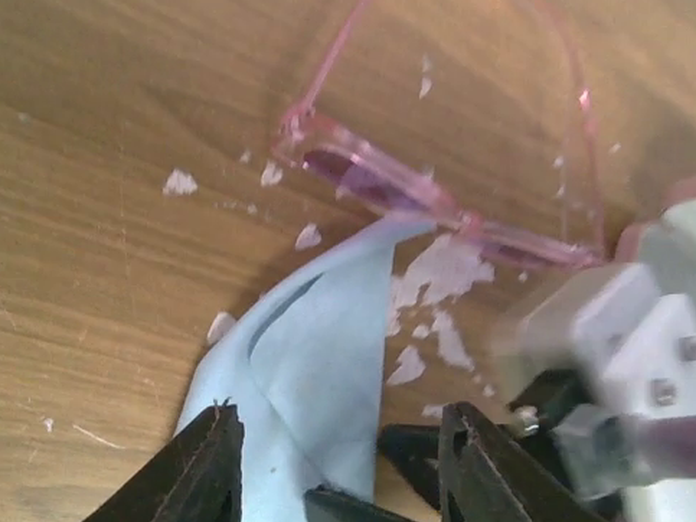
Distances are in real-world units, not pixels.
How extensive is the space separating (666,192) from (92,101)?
0.981ft

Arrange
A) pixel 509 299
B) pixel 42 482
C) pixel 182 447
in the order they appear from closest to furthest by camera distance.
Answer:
pixel 182 447
pixel 42 482
pixel 509 299

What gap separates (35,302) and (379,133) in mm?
141

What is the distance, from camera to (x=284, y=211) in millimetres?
211

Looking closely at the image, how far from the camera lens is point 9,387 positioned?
0.166 m

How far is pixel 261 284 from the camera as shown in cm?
20.5

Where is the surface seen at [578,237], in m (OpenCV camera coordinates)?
(0.115, -0.012, 0.285)

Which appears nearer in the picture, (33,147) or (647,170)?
(33,147)

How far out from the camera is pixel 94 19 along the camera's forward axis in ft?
0.597

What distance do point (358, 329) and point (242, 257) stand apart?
2.09 inches

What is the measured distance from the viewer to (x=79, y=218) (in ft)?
0.582

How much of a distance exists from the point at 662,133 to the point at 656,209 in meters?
0.046

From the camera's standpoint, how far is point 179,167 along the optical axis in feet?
0.633

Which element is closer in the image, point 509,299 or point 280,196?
point 280,196

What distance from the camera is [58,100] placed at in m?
0.176

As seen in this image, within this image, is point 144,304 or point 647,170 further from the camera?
point 647,170

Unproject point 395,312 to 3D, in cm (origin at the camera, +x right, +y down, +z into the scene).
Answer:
(1.9, 2.1, 23.2)

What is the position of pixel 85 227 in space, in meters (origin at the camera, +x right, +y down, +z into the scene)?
(-0.084, -0.011, 0.178)

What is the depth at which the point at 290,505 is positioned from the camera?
0.673 feet

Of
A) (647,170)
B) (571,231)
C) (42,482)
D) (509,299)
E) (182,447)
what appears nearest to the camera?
(182,447)

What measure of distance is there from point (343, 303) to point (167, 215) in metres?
0.072

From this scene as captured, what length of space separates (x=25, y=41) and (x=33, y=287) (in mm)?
78

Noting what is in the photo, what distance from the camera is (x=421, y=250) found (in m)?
0.239
